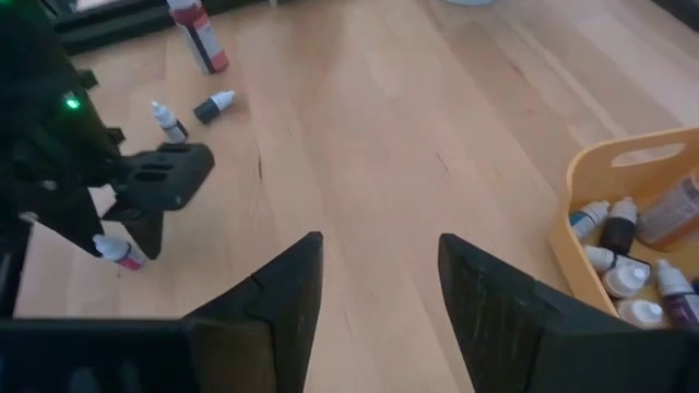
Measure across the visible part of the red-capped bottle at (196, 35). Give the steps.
True size: about 2.9 cm
Edge pixels: (188, 39), (212, 28)
Apparent size = sqrt((212 - 188)^2 + (39 - 28)^2) = 26 px
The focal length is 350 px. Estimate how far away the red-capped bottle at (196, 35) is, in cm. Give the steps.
Depth = focal length * true size / apparent size = 350 * 2.9 / 26 = 39.0 cm
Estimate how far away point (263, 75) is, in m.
0.418
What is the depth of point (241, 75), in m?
0.423
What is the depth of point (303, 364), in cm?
8.0
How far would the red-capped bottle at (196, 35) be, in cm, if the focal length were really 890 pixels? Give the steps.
Depth = focal length * true size / apparent size = 890 * 2.9 / 26 = 99.3 cm
